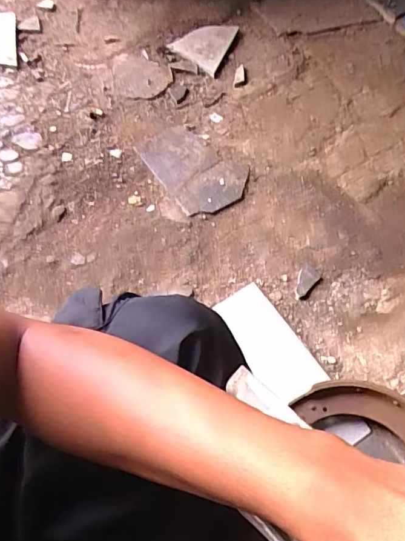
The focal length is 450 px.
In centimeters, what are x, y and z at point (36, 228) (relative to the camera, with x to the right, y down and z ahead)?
(-25.8, -6.4, 71.6)

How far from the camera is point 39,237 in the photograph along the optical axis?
0.71m

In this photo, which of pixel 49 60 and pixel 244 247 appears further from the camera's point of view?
pixel 49 60

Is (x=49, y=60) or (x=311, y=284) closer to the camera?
(x=311, y=284)

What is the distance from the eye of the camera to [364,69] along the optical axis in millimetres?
897

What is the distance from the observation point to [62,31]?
93.1 centimetres

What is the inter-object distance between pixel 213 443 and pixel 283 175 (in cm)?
63.6

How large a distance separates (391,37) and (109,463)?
94.7 centimetres

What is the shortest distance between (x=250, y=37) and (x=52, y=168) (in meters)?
0.50

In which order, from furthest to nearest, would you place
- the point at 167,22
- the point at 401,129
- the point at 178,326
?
the point at 167,22 → the point at 401,129 → the point at 178,326

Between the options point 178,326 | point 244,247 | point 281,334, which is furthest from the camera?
point 244,247

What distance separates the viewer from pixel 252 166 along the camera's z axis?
0.81m

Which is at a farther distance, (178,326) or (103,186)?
(103,186)

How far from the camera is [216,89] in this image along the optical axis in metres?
0.88

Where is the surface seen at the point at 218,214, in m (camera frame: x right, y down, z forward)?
(0.027, -0.090, 0.750)

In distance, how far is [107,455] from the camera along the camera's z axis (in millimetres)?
272

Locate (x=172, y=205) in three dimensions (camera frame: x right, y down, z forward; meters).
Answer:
(-0.048, -0.105, 0.754)

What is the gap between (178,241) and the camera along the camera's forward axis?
71.7cm

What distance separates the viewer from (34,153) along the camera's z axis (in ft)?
2.57

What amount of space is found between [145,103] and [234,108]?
0.539 feet

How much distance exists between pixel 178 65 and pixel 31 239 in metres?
0.45

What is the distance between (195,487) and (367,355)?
453 mm

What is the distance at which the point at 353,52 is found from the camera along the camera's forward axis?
0.93 m
